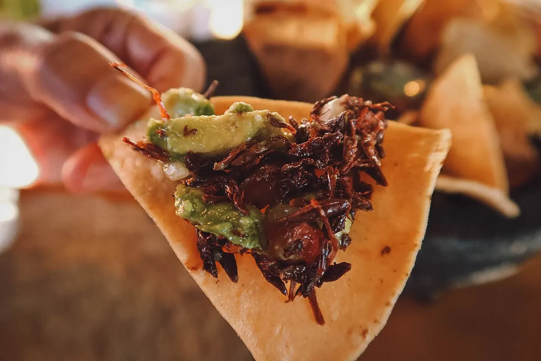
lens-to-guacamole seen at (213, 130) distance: 13.4 centimetres
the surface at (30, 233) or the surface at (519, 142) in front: The surface at (519, 142)
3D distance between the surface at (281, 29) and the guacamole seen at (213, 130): 18.6 centimetres
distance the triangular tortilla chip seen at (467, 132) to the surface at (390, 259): 11.6 centimetres
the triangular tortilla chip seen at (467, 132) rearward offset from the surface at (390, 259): 9.1 centimetres
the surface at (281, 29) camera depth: 30.2 centimetres
